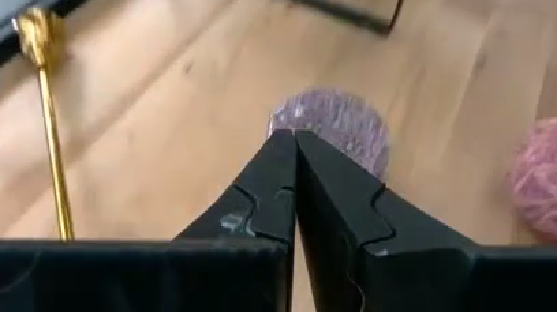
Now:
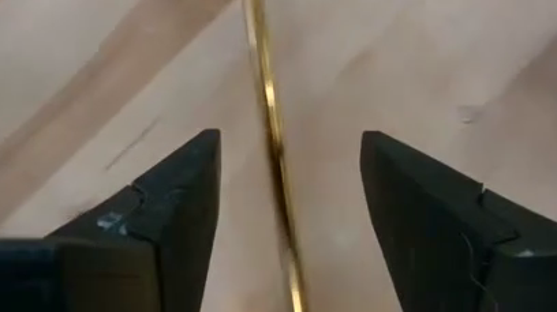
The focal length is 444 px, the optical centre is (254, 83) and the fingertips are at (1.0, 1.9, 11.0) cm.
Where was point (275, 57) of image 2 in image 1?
[75, 216]
